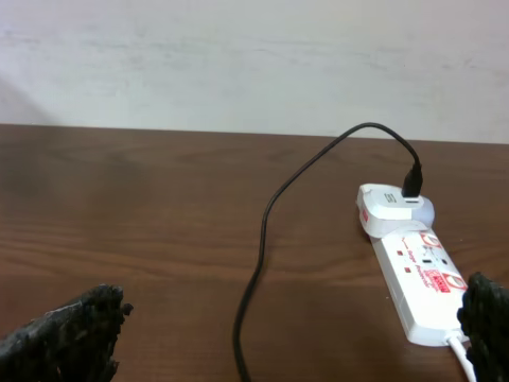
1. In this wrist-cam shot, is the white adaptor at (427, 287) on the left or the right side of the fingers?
right
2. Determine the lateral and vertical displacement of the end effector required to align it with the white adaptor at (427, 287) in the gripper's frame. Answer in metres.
0.123 right, 0.124 down
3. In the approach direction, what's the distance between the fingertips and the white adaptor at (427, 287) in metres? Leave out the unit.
0.159
